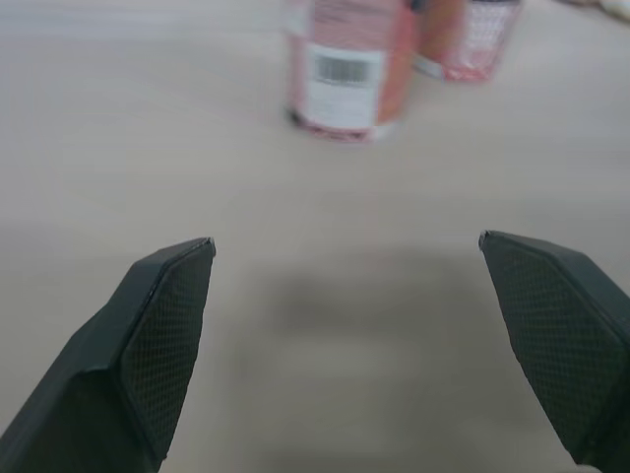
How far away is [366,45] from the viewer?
0.560ft

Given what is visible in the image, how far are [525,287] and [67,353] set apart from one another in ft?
0.281

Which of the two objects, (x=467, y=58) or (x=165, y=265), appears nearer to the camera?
(x=165, y=265)

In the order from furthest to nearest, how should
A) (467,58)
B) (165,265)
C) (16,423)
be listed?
(467,58), (165,265), (16,423)

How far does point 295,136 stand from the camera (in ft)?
0.729

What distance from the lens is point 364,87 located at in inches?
7.31

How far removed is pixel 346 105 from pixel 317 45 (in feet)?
0.103

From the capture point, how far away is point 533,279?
0.079 meters

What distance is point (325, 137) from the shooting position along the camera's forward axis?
21.3 centimetres

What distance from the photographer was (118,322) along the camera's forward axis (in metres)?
0.061

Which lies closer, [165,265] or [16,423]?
[16,423]

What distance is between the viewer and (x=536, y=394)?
0.250 feet

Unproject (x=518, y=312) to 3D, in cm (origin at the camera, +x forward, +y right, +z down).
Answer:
(8.5, 4.4, 1.7)

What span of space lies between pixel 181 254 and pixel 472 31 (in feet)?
0.800

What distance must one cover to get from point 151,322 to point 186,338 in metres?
0.016

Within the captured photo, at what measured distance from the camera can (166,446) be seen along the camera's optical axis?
0.069 m

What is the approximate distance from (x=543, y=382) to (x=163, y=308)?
0.241ft

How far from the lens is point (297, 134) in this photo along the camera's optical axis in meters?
0.223

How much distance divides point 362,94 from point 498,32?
12.4 centimetres

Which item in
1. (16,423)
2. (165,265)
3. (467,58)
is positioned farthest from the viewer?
(467,58)

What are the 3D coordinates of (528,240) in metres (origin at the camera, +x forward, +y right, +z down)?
(0.085, 0.047, 0.001)

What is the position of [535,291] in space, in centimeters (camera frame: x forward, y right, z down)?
(7.8, 4.4, 1.1)
